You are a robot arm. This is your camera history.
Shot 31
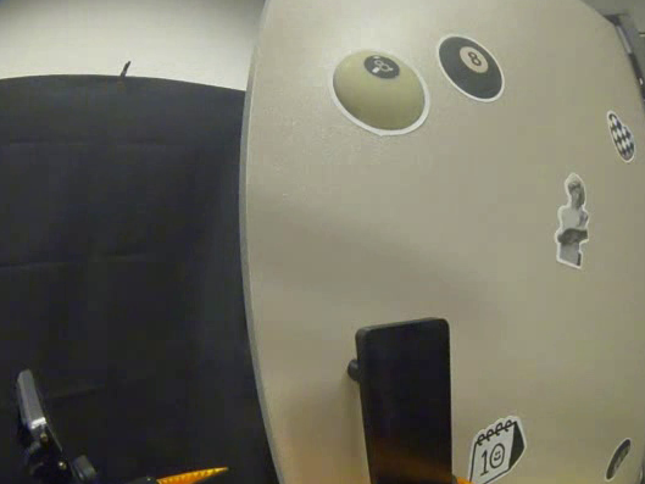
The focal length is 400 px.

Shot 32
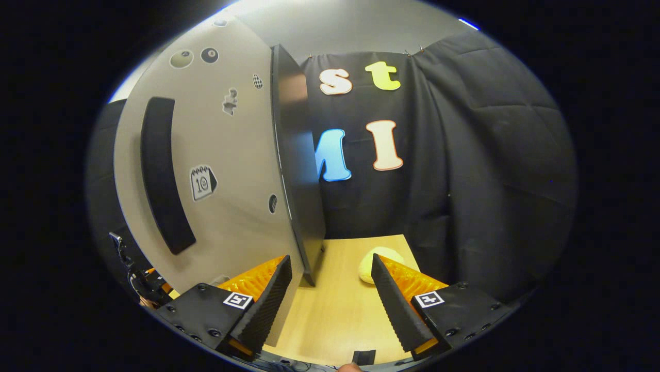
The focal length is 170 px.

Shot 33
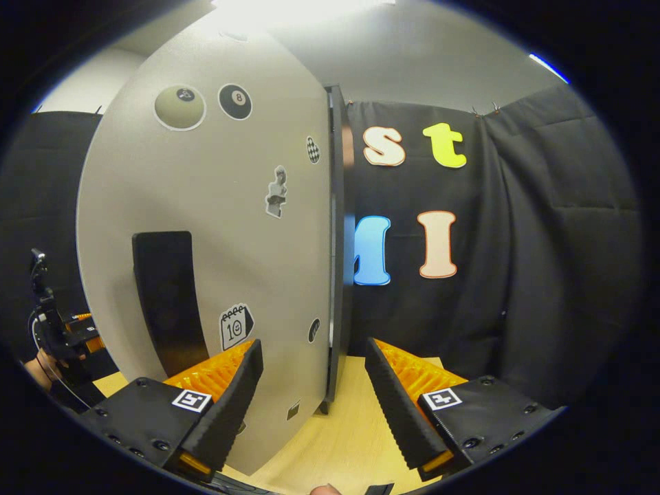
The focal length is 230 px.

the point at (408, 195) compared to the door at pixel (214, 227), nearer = The door at pixel (214, 227)
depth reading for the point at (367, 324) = 791 millimetres
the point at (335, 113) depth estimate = 315 millimetres
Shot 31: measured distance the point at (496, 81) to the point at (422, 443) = 198 millimetres
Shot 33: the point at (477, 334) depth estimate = 671 millimetres
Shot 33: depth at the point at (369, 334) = 790 millimetres
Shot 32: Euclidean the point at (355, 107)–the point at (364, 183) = 443 millimetres
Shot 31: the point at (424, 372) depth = 103 millimetres
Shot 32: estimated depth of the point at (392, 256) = 454 millimetres
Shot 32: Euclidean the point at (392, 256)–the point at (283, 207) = 373 millimetres
